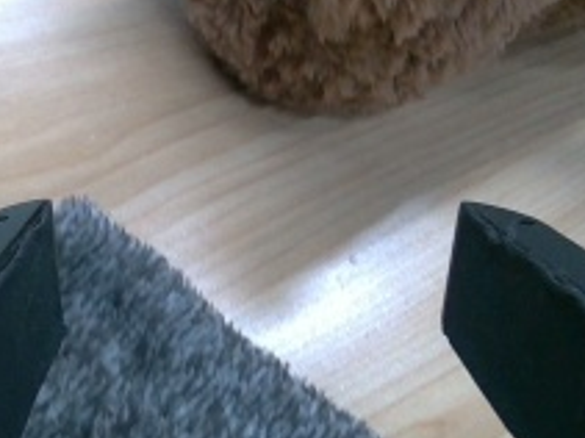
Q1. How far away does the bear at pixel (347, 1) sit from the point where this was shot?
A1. 175 mm

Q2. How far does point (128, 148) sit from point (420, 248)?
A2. 102 mm

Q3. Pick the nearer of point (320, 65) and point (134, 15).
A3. point (320, 65)

